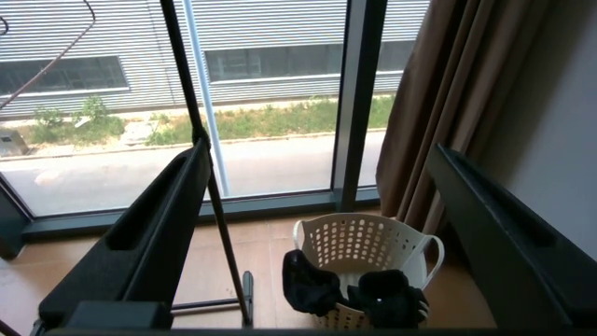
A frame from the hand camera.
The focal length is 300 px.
Is the spot at (x=331, y=56) less than 2 meters away from where the picture was taken?
A. Yes
B. No

A

Is the spot at (x=257, y=147) less than 0.73 meters away from where the picture was taken?
A. No
B. Yes

A

Is the spot at (x=234, y=230) less than 2 meters away from where the picture was taken?
A. Yes
B. No

A

Is the spot at (x=228, y=186) less than 4 meters away from where the picture was taken?
A. Yes
B. No

A

Is the spot at (x=251, y=122) less than 2.6 meters away from where the picture was taken?
A. Yes
B. No

A

